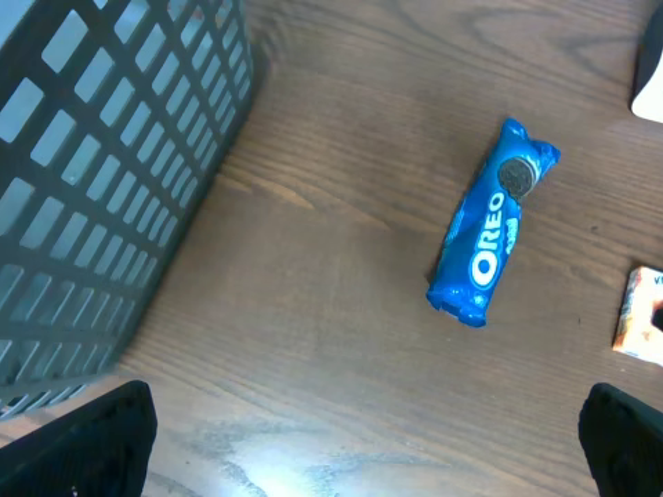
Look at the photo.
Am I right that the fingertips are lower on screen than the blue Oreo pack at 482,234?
Yes.
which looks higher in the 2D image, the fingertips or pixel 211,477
In the 2D image, the fingertips appear higher than pixel 211,477.
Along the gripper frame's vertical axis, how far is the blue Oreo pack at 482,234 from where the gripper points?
Go 85 mm down.
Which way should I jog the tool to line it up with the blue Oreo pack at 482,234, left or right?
Looks like right.
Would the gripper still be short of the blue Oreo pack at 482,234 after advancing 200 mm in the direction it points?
yes
